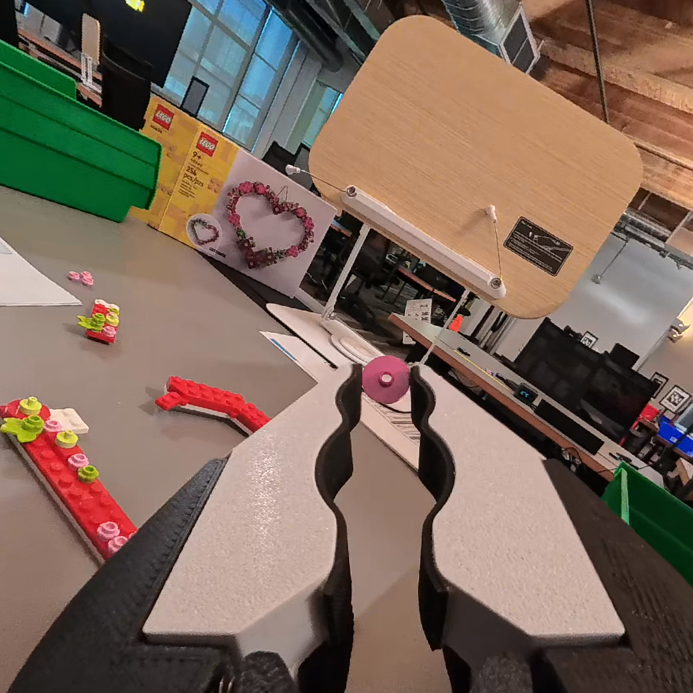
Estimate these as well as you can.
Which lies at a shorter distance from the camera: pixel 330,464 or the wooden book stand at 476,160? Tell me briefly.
Pretty sure it's pixel 330,464.
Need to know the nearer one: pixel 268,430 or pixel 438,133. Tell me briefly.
Closer: pixel 268,430
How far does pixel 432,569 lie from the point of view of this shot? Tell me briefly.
I'd estimate 6.8 centimetres.
